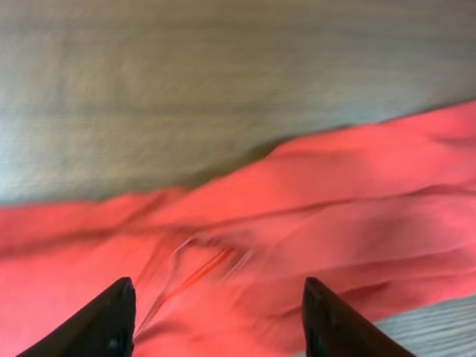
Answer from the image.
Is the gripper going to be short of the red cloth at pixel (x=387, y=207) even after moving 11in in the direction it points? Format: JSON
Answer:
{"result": false}
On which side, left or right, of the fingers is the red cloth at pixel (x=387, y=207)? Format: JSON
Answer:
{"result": "right"}
